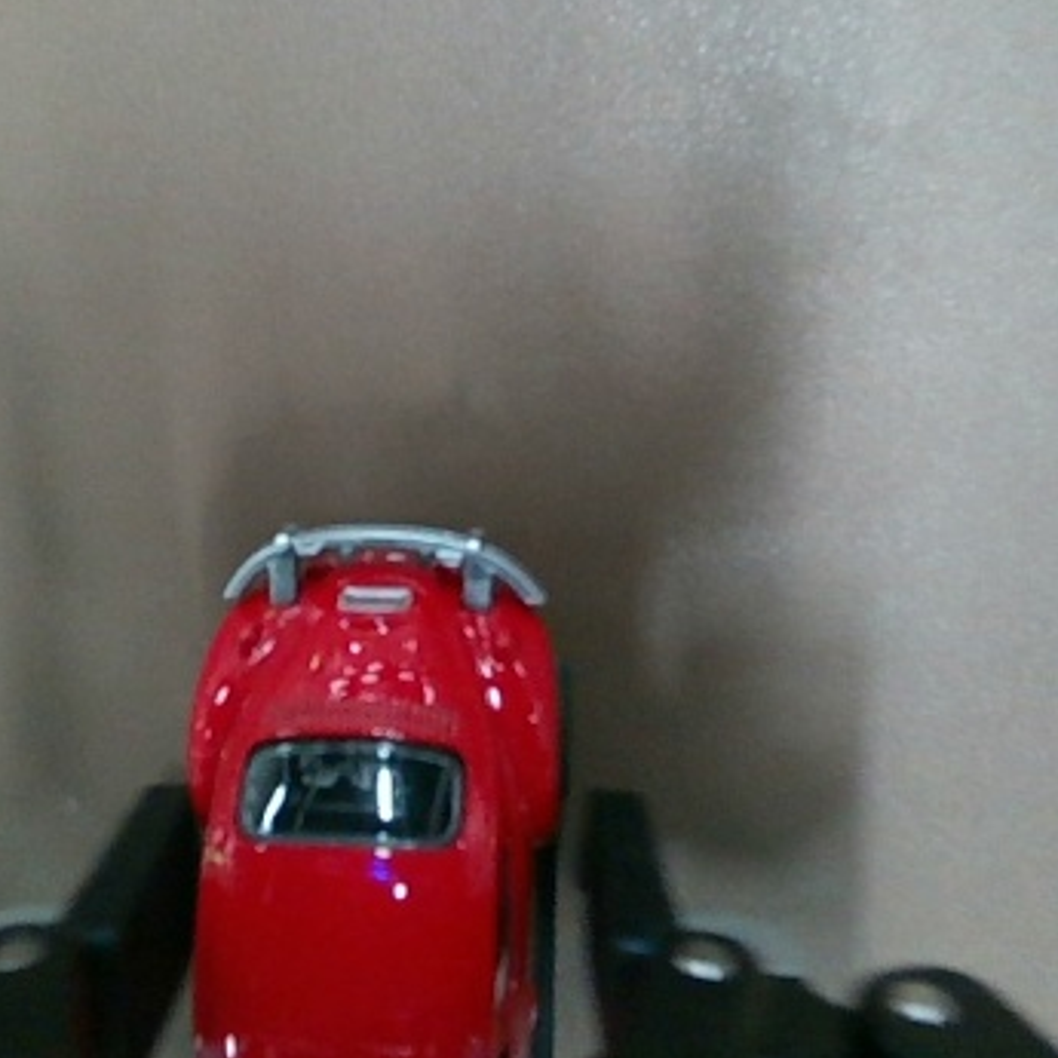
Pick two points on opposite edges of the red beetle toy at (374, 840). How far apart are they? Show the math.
Actual span ~ 4.1 cm
Endpoints: (203, 840), (553, 840)
Span in the image = 553 - 203 = 350 px
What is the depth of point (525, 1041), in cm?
14.1
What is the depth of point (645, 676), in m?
0.158
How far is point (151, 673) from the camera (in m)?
0.163
